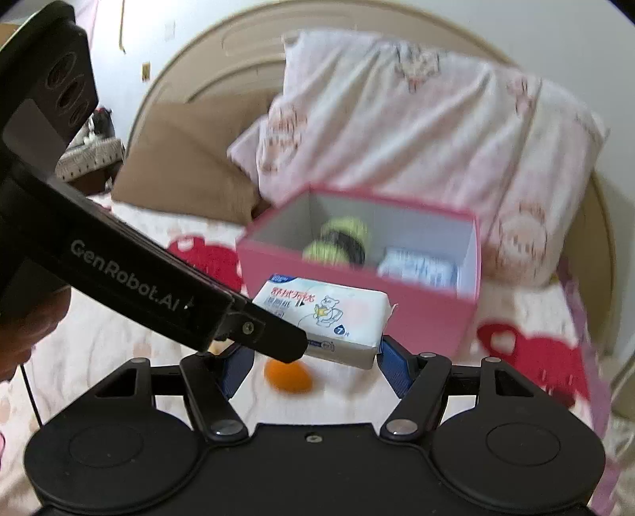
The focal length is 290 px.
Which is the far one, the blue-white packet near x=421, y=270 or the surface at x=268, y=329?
The blue-white packet near x=421, y=270
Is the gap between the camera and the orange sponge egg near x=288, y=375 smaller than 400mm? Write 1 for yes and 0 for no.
1
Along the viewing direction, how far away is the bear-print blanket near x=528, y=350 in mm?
309mm
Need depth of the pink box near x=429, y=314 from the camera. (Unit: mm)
287mm
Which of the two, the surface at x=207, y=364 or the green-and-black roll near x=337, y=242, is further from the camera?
The green-and-black roll near x=337, y=242
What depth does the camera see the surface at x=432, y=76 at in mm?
416mm
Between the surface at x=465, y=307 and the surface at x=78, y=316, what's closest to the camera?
The surface at x=465, y=307
